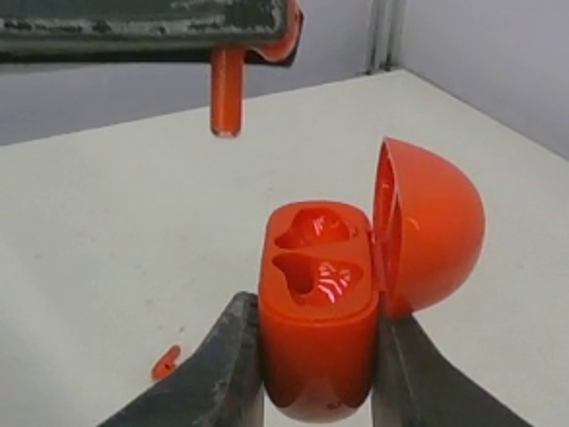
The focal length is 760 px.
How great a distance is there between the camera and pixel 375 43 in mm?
946

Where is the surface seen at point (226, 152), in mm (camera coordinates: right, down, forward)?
(-52, -55, 689)

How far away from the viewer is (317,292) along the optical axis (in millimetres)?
128

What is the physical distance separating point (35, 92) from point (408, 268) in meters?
0.706

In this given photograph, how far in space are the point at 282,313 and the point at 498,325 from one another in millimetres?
414

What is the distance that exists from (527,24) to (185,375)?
0.734m

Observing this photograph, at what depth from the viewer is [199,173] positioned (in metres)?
0.652

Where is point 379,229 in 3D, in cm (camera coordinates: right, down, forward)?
(1.7, 0.3, 13.2)

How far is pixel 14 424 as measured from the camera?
1.347 ft

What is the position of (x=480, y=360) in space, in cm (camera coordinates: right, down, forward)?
(12.5, 9.3, 47.2)

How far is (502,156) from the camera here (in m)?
0.717

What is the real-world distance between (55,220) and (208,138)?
181mm

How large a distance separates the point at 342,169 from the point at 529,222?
0.550ft

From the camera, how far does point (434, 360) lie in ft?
0.350

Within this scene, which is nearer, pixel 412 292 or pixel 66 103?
pixel 412 292

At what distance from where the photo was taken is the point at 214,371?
0.102 meters

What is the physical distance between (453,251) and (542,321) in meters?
0.420

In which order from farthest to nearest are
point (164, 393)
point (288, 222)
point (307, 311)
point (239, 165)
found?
point (239, 165), point (288, 222), point (307, 311), point (164, 393)

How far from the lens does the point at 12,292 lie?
50.6 centimetres

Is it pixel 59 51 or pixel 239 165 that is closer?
pixel 59 51

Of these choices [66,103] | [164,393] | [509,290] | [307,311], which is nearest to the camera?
[164,393]

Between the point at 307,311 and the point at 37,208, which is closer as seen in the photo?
the point at 307,311

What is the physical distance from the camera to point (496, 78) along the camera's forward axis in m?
0.807
